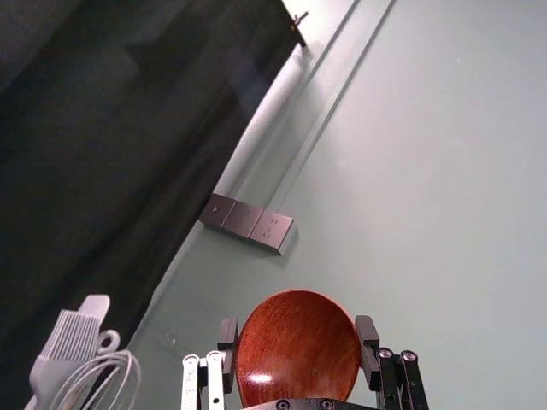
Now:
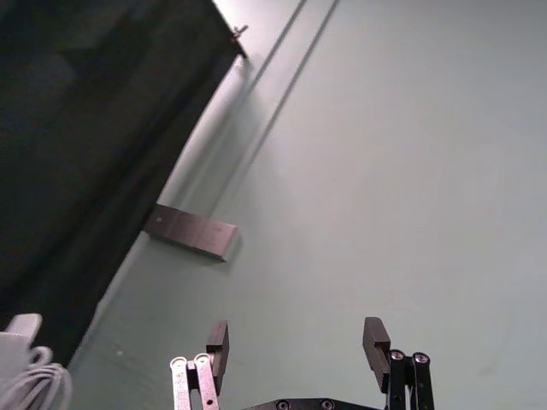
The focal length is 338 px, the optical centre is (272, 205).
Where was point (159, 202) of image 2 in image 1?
[215, 191]
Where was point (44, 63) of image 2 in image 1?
[112, 52]
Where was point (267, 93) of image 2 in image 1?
[326, 82]
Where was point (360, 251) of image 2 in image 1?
[429, 251]
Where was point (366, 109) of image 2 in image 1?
[436, 97]
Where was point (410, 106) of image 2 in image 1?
[489, 93]
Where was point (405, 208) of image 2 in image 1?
[482, 206]
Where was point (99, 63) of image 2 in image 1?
[163, 51]
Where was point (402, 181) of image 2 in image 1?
[479, 176]
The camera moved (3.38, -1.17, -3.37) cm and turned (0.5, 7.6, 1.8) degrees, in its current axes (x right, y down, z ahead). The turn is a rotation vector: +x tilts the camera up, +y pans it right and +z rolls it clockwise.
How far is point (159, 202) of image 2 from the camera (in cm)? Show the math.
Match in image 1: (215, 191)
Lens distortion: small
Corrected for the turn = (215, 191) rotated by (-0.5, -7.6, -1.8) degrees = (167, 196)
Parallax in x = 167 - 159 = 8 px, too small to triangulate
Depth by eye: about 95.0 cm
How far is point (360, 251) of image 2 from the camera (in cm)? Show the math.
Match in image 1: (429, 251)
Lens distortion: small
Corrected for the turn = (429, 251) rotated by (-0.5, -7.6, -1.8) degrees = (379, 248)
Parallax in x = 379 - 360 = 19 px
Pixels from centre = 379 - 272 = 107 px
Depth = (focal length * move right - pixels from centre * move ahead) / parallax = (338 * 3.38 - 107 * (-3.37)) / 19 = (1142.44 - (-360.59)) / 19 = 1503.03 / 19 = 79.1 cm
